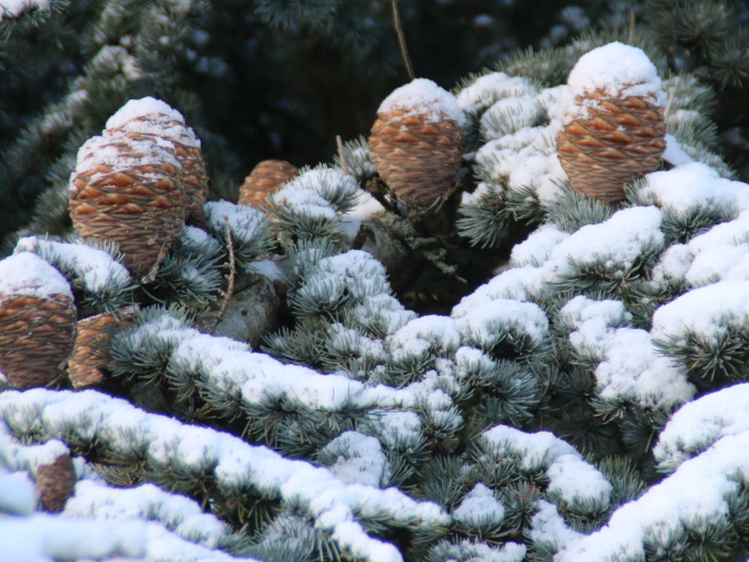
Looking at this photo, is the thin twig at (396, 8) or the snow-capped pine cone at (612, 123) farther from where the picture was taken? the thin twig
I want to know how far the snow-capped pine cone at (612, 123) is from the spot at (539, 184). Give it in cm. around 6.0 centimetres
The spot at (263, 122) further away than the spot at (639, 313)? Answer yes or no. yes
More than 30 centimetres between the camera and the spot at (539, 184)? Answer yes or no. yes
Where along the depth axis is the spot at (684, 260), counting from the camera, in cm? around 40.9 centimetres
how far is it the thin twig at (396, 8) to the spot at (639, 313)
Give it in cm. around 26.1 centimetres
